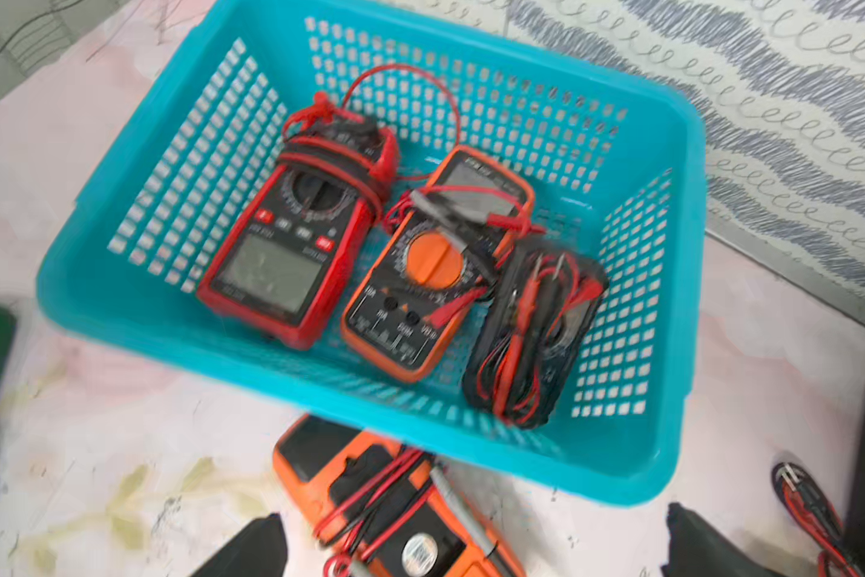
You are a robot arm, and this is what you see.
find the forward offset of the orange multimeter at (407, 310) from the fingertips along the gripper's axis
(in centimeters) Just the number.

19.6

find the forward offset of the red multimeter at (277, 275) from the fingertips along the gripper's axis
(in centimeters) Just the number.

19.4

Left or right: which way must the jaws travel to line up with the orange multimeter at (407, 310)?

left

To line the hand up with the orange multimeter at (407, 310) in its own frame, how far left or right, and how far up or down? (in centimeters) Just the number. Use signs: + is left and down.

(4.6, 4.6)

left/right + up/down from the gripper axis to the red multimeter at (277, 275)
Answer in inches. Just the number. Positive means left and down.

(5.2, 0.8)

